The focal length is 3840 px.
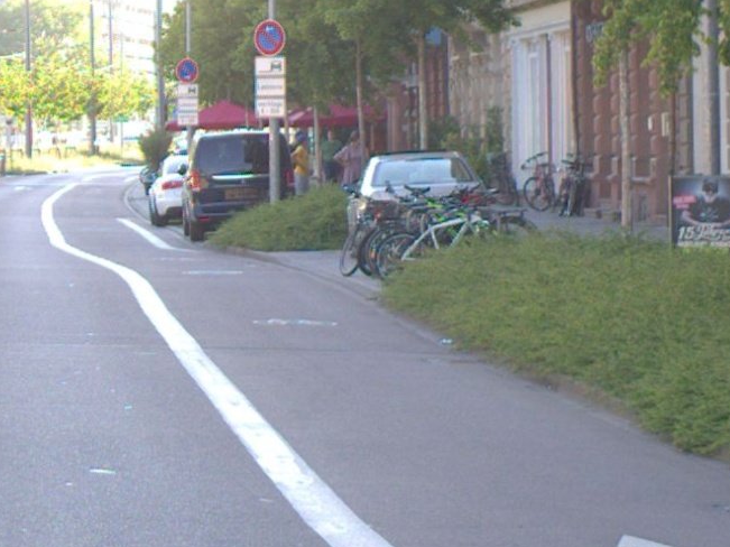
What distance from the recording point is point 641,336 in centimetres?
2663

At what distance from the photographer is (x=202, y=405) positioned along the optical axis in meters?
24.5

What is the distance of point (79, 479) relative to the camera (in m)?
18.6

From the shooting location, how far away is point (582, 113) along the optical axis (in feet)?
264

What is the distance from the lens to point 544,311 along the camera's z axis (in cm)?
3066

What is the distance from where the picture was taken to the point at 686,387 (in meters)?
23.1

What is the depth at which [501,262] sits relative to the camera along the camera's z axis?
3771 centimetres

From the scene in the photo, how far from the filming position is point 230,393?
84.9ft
